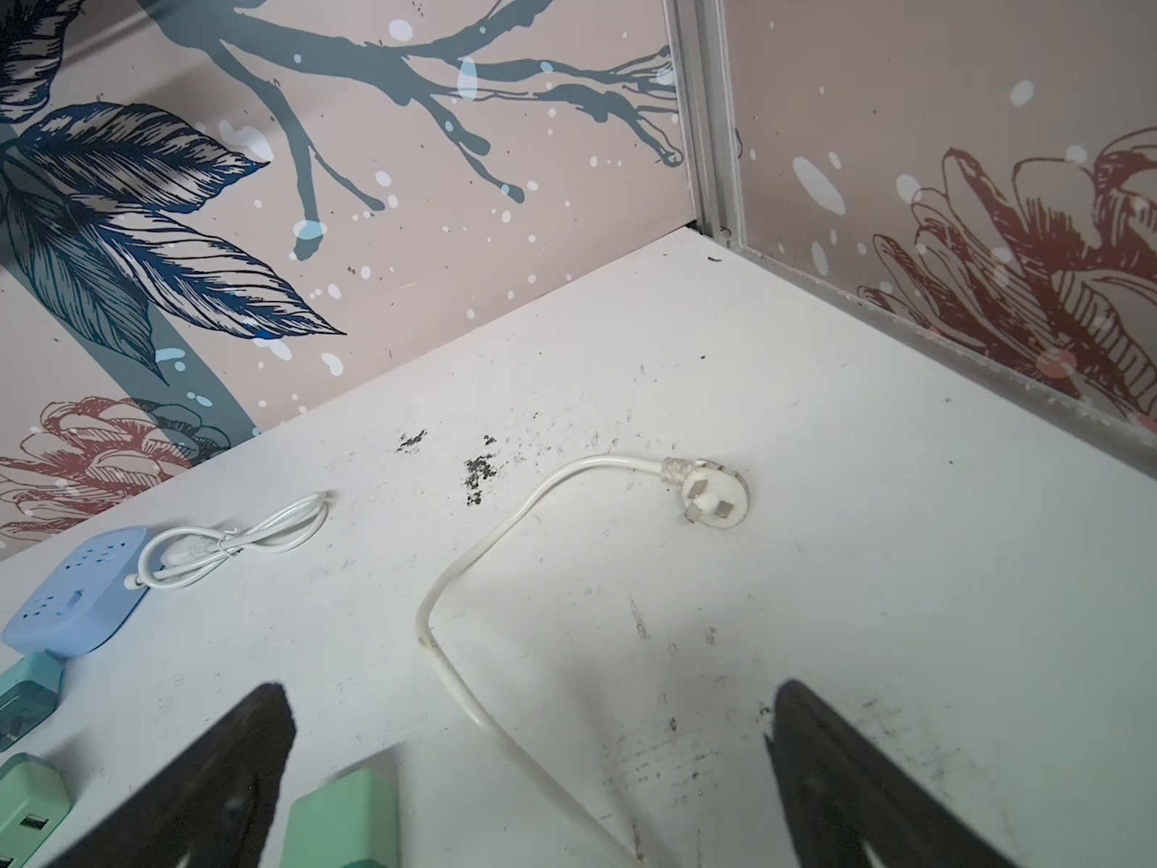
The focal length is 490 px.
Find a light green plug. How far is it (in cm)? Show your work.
Location: (342, 821)
Edge pixels: (289, 818), (397, 818)
Apparent size = 397 − 289 = 108 px
True size ≈ 4.5 cm
Depth = focal length × true size / apparent size = 490 × 4.5 / 108 = 20.4 cm
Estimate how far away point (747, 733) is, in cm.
19.1
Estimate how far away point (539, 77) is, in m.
0.462
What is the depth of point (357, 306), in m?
0.529
